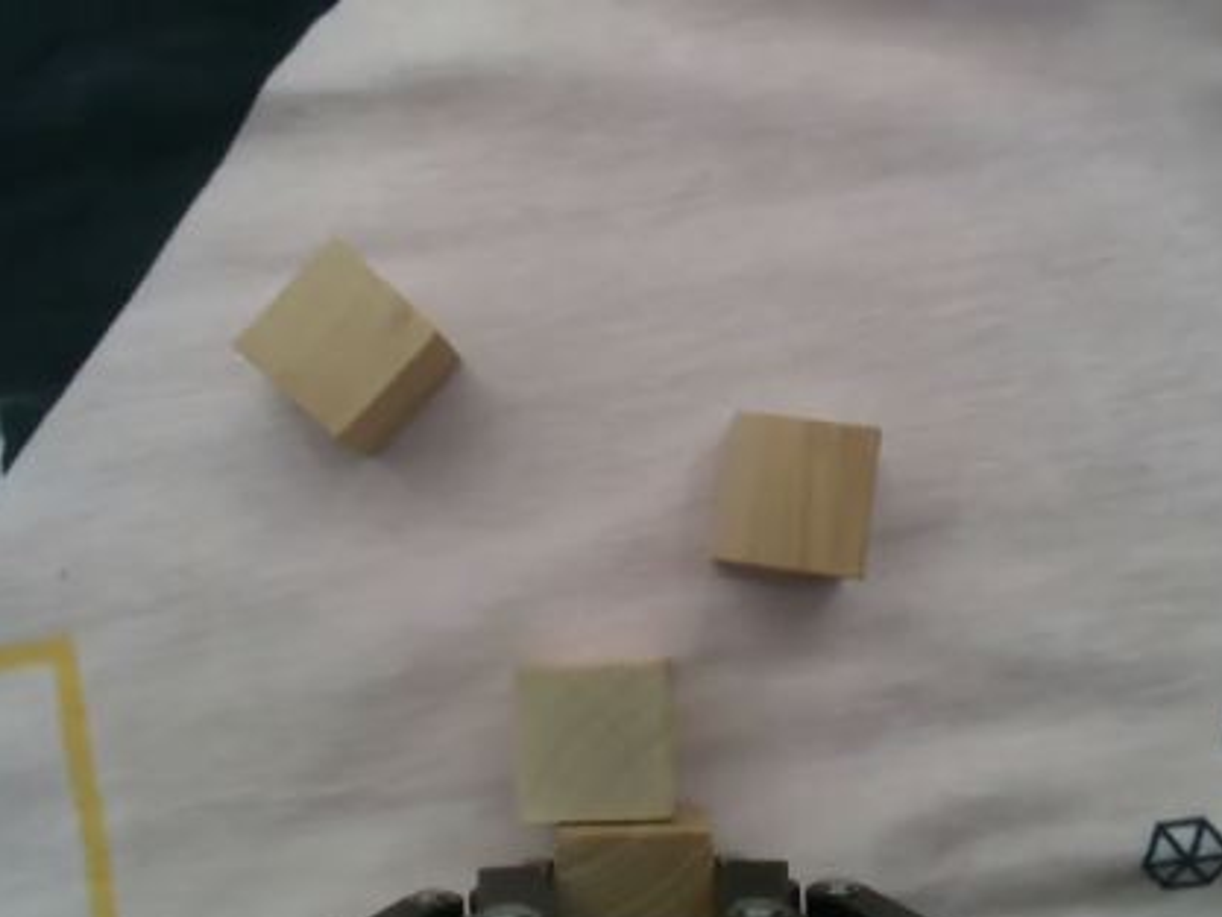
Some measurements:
<question>Quick check: width of the block at pixel (344, 347)? Measure in cm.</question>
<answer>~3.6 centimetres</answer>
<question>Say the depth of the cloth at pixel (962, 224). Measure in cm.</question>
<answer>~29.1 centimetres</answer>
